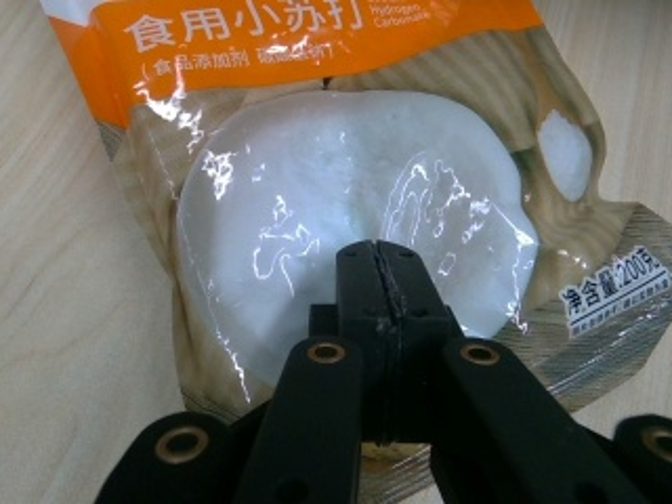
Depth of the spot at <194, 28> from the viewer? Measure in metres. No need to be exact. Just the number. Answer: 0.13
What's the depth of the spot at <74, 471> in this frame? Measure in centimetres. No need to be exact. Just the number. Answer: 11
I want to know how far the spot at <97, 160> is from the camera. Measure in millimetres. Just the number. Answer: 136
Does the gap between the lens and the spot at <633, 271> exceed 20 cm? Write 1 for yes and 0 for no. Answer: 0
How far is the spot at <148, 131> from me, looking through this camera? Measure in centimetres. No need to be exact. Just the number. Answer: 12
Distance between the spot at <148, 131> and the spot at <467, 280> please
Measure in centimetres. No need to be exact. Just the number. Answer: 9
